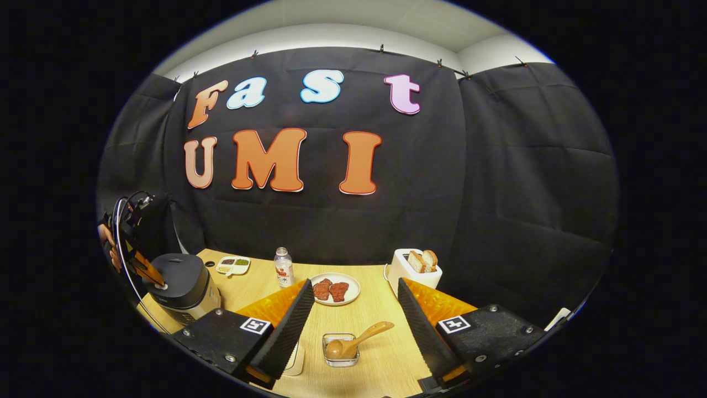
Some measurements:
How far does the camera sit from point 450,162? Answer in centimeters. approx. 79.3 cm
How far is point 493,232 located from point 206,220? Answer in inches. approx. 54.5 in
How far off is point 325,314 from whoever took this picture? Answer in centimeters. approx. 44.2 cm
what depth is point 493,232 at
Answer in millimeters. approx. 611 mm
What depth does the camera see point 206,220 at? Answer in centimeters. approx. 65.7 cm
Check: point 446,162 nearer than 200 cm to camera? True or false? true
